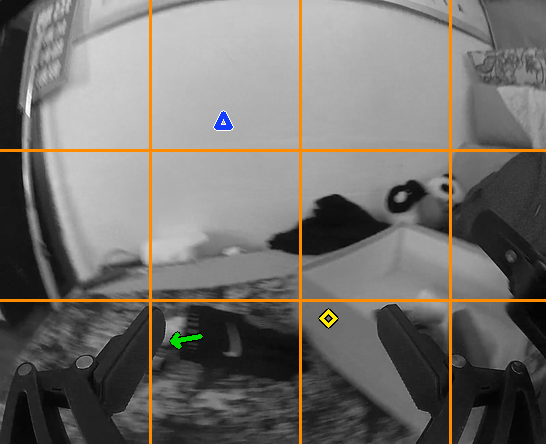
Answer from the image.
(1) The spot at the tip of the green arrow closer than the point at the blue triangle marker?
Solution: Yes.
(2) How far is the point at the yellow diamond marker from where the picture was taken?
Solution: 308 millimeters.
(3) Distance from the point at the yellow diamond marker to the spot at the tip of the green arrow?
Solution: 272 millimeters.
